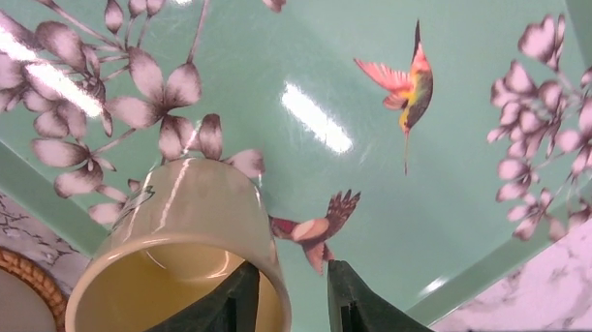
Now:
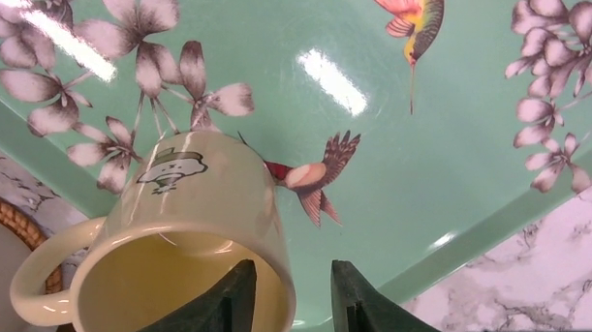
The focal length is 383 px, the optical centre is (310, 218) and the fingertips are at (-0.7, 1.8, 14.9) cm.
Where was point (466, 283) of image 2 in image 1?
[457, 324]
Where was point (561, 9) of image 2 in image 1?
[531, 86]
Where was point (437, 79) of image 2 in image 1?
[428, 144]
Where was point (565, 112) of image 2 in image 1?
[539, 171]
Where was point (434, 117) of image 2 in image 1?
[426, 176]
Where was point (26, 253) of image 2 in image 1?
[41, 305]
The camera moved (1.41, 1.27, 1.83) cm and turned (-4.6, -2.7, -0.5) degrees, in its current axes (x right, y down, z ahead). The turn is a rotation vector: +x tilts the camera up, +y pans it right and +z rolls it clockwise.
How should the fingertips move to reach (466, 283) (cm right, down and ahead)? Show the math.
Match in image 1: (457, 324)
Lens distortion: small
Corrected for the turn = (457, 324) rotated by (4.6, 2.7, 0.5) degrees = (474, 295)
Parallax in y = 295 - 283 = 12 px
Pixels from centre = 295 - 218 = 77 px
Depth = (focal length * move down - pixels from centre * move ahead) / parallax = (383 * 1.27 - 77 * 1.83) / 12 = (486.41 - 140.91) / 12 = 345.5 / 12 = 28.8 cm
Right of the camera = (x - centre x) * depth / focal length = (466 - 310) * 28.8 / 383 = 11.7 cm
Down from the camera = (y - centre y) * depth / focal length = (283 - 218) * 28.8 / 383 = 4.9 cm
From the fingertips = (right, down, depth) - fingertips = (11.7, 4.9, 28.8) - (-0.7, 1.8, 14.9) = (12.4, 3.1, 13.9) cm
Would closing now pinch that exact spot? no
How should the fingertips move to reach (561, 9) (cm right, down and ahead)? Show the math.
Match in image 1: (531, 86)
Lens distortion: small
Corrected for the turn = (531, 86) rotated by (4.6, 2.7, 0.5) degrees = (565, 48)
Parallax in y = 48 - 9 = 39 px
Pixels from centre = 48 - 218 = -170 px
Depth = (focal length * move down - pixels from centre * move ahead) / parallax = (383 * 1.27 - (-170) * 1.83) / 39 = (486.41 - (-311.1)) / 39 = 797.51 / 39 = 20.4 cm
Right of the camera ≈ 13.6 cm
Down from the camera ≈ -11.3 cm
From the fingertips = (right, down, depth) - fingertips = (13.6, -11.3, 20.4) - (-0.7, 1.8, 14.9) = (14.3, -13.1, 5.5) cm
Would closing now pinch that exact spot? no
